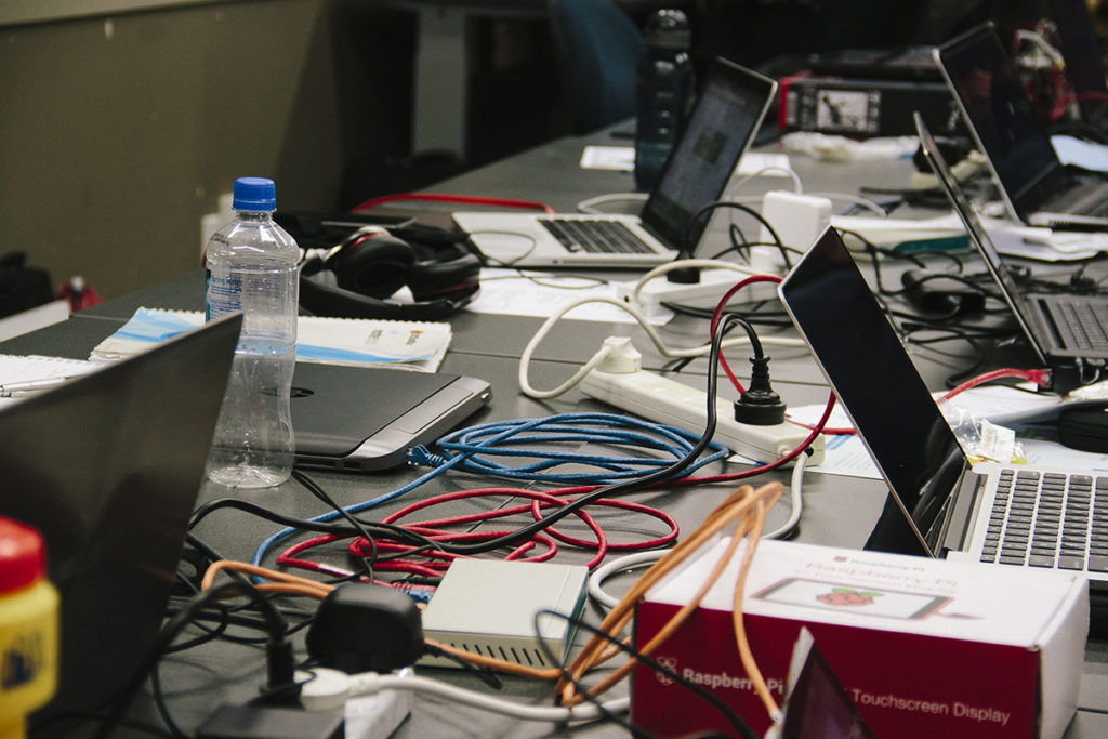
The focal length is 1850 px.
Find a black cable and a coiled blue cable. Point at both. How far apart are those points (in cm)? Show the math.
Black cable: at (619, 484), depth ≈ 126.3 cm
Coiled blue cable: at (546, 460), depth ≈ 133.2 cm
Gap in the image plane ≈ 5.2 cm
Depth gap = 133.2 − 126.3 = 6.9 cm
Straight-line distance = √(gap in the image plane² + depth gap²) = √(5.2² + 6.9²) = 8.6 cm
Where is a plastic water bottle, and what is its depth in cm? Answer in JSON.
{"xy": [262, 339], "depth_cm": 136.4}
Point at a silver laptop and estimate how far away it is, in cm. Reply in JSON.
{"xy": [663, 202], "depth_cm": 206.4}
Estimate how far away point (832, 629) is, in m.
0.95
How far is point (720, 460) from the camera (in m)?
1.35
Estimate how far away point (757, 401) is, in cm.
135.3
